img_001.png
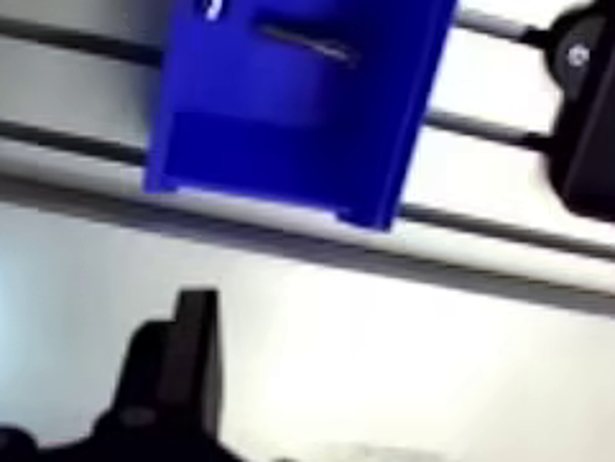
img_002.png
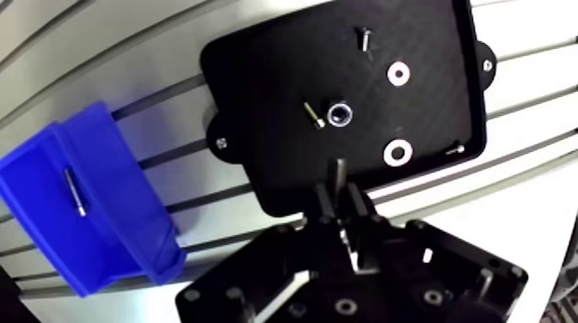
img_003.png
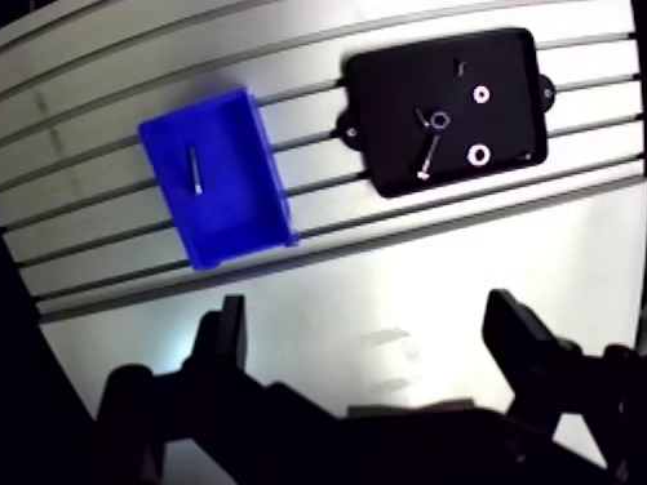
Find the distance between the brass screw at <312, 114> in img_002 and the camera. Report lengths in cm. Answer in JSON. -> {"value_cm": 24.0}
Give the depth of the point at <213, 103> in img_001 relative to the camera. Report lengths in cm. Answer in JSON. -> {"value_cm": 44.1}
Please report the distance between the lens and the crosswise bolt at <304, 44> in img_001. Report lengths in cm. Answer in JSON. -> {"value_cm": 42.1}
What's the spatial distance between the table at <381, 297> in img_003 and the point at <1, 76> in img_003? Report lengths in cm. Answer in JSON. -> {"value_cm": 50.1}
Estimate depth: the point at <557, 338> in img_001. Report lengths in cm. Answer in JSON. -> {"value_cm": 50.9}
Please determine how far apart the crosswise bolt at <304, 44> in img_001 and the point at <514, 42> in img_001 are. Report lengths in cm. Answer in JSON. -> {"value_cm": 9.8}
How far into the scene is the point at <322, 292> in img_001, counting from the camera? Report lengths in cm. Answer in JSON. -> {"value_cm": 48.3}
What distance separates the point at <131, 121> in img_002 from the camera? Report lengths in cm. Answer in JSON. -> {"value_cm": 25.6}
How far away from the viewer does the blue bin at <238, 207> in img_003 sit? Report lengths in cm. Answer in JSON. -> {"value_cm": 51.8}
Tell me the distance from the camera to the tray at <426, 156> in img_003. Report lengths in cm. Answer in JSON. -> {"value_cm": 49.9}
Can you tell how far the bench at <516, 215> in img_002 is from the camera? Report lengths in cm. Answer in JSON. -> {"value_cm": 28.2}
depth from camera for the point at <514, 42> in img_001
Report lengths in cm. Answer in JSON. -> {"value_cm": 44.0}
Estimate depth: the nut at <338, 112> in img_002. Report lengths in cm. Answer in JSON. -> {"value_cm": 23.7}
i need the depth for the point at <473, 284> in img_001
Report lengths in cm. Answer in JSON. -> {"value_cm": 49.3}
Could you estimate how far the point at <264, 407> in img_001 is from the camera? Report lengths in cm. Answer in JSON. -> {"value_cm": 51.6}
